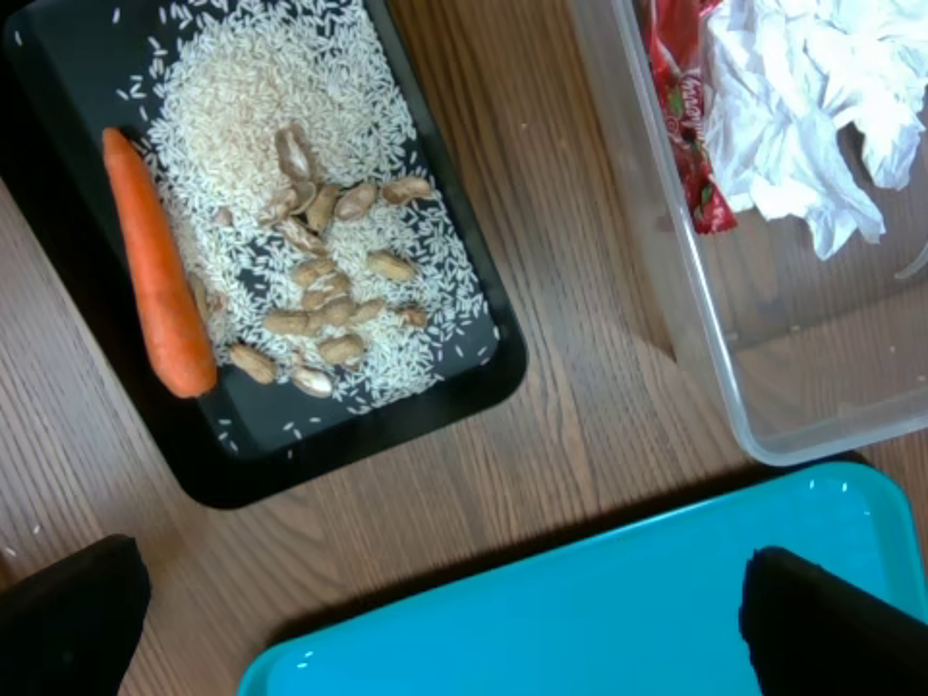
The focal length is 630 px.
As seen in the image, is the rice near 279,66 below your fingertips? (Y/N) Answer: N
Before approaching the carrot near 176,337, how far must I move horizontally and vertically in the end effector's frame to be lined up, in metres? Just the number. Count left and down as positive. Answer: (0.133, 0.058)
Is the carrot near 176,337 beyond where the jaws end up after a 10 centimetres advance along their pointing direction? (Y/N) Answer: Y
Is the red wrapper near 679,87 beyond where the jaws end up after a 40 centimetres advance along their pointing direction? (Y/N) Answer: N
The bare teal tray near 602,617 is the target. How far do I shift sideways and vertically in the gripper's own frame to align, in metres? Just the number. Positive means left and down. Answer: (-0.095, 0.245)
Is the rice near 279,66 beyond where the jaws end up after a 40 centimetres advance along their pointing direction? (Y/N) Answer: N
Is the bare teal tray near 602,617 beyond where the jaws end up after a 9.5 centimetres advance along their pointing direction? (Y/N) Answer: Y
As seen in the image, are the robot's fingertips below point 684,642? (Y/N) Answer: N
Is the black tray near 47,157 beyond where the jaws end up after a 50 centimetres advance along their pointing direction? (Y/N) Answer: N
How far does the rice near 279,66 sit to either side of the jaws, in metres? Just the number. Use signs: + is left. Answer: 0.080
